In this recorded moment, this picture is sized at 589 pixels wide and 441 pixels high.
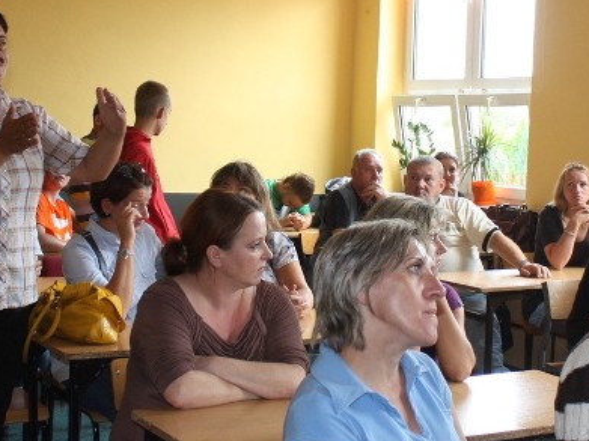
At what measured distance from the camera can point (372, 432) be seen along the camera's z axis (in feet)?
6.39

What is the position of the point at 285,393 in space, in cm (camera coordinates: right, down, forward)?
(-2, 44, 280)

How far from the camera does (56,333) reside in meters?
3.45

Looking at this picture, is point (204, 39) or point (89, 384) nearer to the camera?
point (89, 384)

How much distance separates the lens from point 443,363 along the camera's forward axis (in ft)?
10.4

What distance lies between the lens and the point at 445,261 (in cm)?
572

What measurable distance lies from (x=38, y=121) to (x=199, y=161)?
18.5ft

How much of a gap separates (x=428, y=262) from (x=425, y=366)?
8.7 inches

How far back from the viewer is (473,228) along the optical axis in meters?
5.78

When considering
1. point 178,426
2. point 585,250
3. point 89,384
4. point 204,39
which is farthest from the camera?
point 204,39

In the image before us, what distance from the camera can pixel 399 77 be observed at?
8993 mm

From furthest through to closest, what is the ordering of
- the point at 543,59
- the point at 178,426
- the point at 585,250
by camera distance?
the point at 543,59
the point at 585,250
the point at 178,426

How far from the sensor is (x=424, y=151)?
850cm

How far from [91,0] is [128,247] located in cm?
456

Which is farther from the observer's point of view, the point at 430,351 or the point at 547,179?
the point at 547,179

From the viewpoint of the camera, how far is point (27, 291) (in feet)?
11.1

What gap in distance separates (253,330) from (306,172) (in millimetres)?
6107

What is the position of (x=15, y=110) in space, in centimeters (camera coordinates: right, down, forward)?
(-85, -33, 336)

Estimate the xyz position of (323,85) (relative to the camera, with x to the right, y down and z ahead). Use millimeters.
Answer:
(237, -1119, 9063)

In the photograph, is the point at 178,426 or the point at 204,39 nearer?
the point at 178,426

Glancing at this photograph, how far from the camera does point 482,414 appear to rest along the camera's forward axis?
8.98 feet

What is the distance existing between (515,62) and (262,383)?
5.48 metres

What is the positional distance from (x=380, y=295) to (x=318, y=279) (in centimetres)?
14
